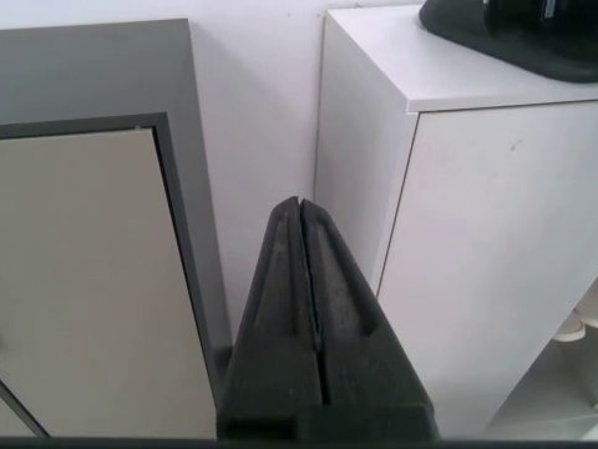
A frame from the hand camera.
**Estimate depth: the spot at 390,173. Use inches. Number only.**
14.9

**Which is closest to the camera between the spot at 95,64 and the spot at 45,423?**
spot at 95,64

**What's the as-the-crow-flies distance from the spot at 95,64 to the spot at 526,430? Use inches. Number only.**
39.7

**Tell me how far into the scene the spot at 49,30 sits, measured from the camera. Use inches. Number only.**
19.7

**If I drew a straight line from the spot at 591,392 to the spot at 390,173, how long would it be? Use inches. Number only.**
32.0

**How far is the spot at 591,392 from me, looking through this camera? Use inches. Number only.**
34.6

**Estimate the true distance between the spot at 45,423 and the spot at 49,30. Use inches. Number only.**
22.2

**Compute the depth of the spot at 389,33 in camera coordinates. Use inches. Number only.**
19.1

